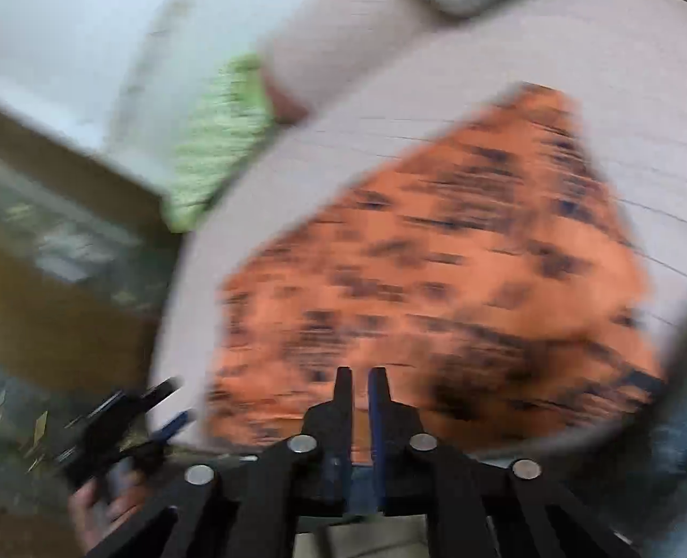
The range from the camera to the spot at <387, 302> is 10 inches.
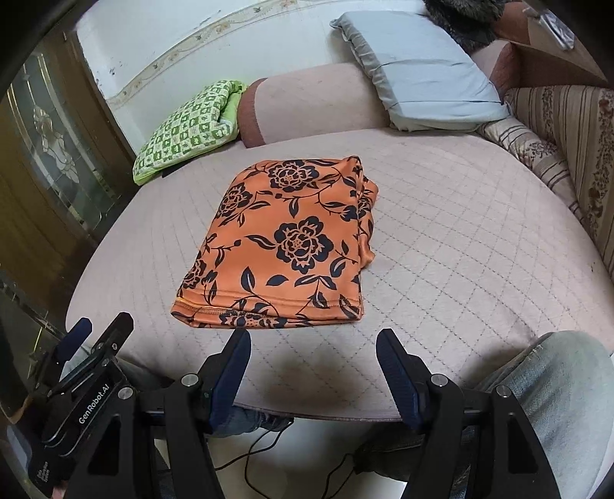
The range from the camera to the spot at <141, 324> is 13 inches.
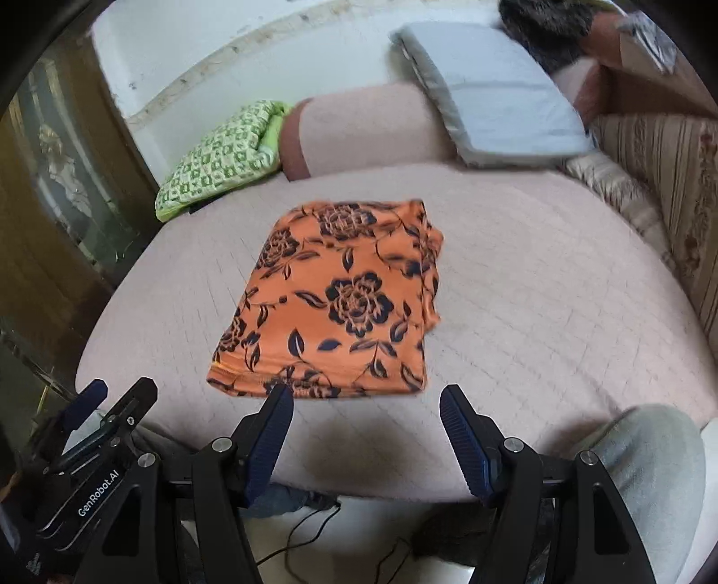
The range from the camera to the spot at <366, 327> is 11 inches.
